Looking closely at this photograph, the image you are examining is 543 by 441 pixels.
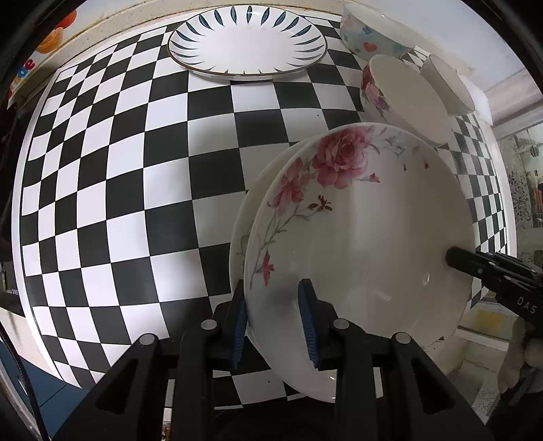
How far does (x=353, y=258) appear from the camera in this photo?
16.3 cm

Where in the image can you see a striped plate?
(247, 39)

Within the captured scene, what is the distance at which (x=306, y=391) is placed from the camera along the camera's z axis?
10.2 centimetres

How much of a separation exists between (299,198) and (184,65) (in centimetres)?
19.2

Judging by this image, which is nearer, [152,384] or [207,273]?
[152,384]

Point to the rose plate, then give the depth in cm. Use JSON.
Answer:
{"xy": [356, 244], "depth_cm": 16.1}

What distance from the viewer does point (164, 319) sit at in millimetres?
144

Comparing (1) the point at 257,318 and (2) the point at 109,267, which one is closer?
(1) the point at 257,318

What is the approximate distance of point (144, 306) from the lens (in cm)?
14.2

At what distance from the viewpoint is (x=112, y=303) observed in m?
0.136

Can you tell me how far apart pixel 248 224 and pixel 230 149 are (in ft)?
0.246

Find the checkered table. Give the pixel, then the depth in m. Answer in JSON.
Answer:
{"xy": [112, 176], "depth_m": 0.145}

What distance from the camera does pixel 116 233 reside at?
0.143 m

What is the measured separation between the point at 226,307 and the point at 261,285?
0.094 ft

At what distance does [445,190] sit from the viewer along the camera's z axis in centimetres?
13.1

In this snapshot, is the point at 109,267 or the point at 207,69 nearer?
the point at 109,267

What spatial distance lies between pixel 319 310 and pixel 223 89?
205 millimetres

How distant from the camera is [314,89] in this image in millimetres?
182

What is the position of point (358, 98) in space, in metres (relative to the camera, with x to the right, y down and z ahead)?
(0.099, -0.152, 0.190)

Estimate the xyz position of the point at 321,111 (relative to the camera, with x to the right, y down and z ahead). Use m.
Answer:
(0.049, -0.120, 0.180)
